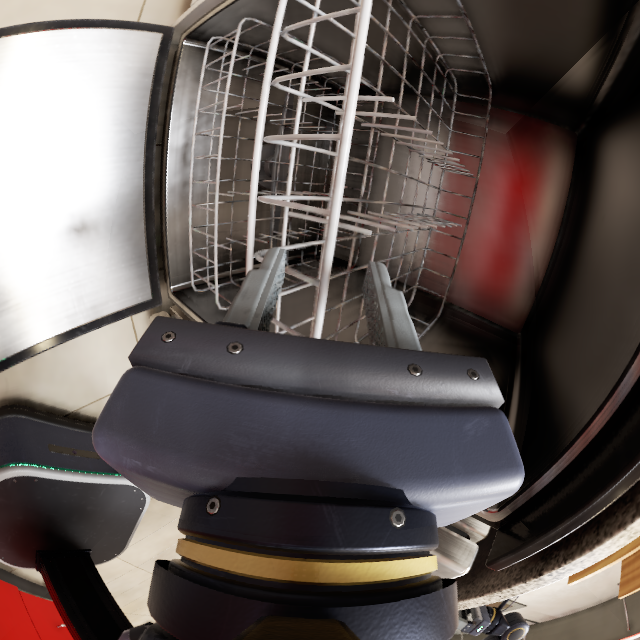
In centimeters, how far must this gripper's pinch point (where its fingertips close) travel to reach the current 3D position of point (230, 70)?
38.5

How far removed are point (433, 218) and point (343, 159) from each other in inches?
14.35

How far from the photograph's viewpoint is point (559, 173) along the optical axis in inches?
15.06

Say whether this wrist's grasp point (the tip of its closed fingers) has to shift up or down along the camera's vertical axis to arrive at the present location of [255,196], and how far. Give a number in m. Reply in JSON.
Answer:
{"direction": "up", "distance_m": 0.060}

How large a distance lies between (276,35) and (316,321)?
0.701 feet

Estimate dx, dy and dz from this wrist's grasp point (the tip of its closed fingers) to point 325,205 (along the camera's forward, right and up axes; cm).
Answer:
(65.6, 1.4, 33.1)

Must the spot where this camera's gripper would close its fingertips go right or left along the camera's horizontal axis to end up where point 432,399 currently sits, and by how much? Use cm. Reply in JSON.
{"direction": "right", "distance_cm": 2.6}

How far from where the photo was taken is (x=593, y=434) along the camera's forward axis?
0.126 metres

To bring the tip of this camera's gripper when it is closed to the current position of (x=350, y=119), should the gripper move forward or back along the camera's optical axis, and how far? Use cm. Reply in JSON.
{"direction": "back", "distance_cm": 4.3}

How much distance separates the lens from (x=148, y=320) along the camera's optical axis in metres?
0.643

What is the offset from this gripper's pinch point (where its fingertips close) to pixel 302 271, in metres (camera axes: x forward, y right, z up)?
(0.577, -0.051, 0.101)

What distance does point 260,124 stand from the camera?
15.5 centimetres

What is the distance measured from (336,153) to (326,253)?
0.138 meters

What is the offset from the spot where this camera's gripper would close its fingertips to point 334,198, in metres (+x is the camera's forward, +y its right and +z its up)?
(-0.020, 0.005, 0.036)

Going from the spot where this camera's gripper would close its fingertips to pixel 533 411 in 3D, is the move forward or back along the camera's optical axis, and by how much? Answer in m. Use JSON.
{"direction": "forward", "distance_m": 0.107}

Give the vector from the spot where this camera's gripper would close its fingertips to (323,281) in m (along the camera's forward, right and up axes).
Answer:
(0.004, -0.001, -0.007)

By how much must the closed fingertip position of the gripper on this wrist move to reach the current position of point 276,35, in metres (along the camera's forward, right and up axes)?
(-0.043, -0.034, 0.171)

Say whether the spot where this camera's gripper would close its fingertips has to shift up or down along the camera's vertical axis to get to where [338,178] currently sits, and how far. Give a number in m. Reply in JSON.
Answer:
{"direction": "up", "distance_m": 0.046}

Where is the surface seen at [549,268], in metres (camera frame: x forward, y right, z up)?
(0.469, 0.527, 0.118)

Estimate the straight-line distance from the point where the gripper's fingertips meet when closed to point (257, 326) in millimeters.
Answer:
75
